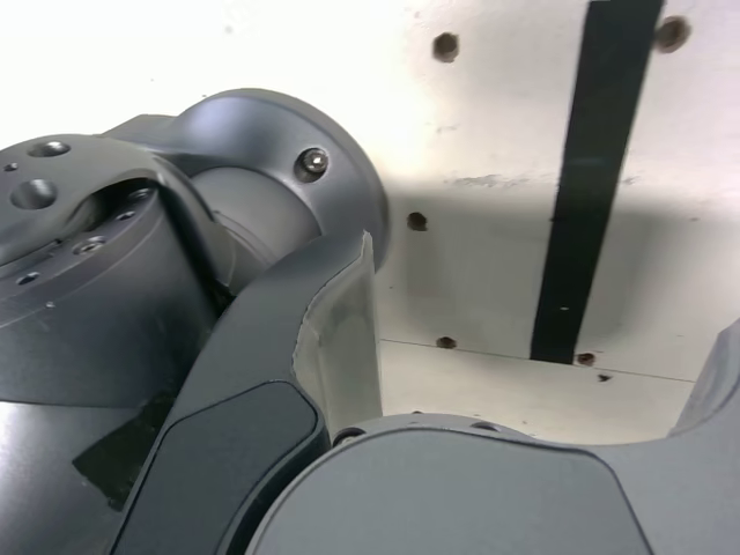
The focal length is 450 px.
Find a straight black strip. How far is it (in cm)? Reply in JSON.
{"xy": [620, 26], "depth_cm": 13.0}
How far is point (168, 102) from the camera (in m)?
0.185
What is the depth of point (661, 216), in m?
0.160
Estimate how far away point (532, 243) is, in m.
0.180
